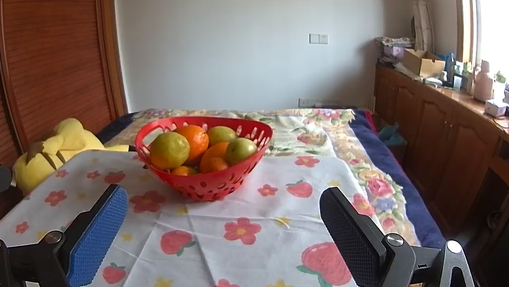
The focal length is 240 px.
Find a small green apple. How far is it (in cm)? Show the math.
Pixel: (240, 149)
Opposite edges: (224, 158), (252, 141)
Apparent size = sqrt((252 - 224)^2 + (158 - 141)^2) = 33 px
Real size: about 5.0 cm
Depth = focal length * real size / apparent size = 240 * 5.0 / 33 = 36.4 cm
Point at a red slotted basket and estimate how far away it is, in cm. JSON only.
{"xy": [202, 186], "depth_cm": 34.2}
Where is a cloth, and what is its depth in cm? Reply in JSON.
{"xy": [242, 280], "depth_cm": 24.4}
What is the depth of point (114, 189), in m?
0.10
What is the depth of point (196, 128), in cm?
44.3
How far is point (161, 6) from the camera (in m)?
2.05
